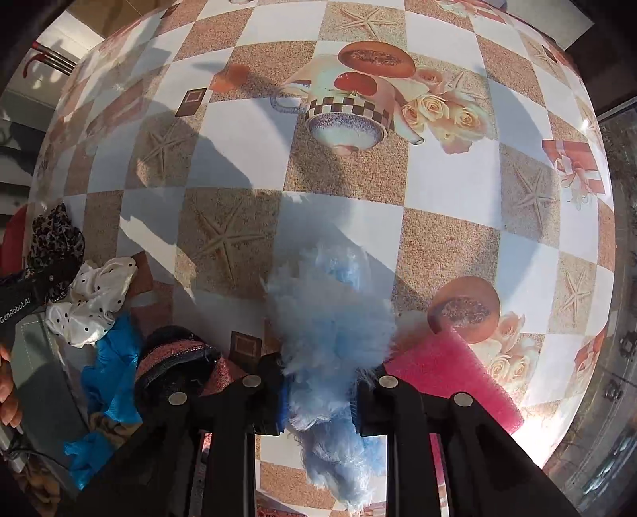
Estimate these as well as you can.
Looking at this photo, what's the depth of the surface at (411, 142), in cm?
12.4cm
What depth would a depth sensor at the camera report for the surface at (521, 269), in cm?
12.4cm
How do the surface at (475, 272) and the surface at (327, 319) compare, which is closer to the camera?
the surface at (327, 319)
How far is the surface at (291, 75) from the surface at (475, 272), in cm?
17.3cm
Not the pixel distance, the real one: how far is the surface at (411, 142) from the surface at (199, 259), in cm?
14.6cm
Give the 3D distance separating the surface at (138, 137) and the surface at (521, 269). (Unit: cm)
30.1cm
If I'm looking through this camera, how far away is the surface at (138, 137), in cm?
13.4cm
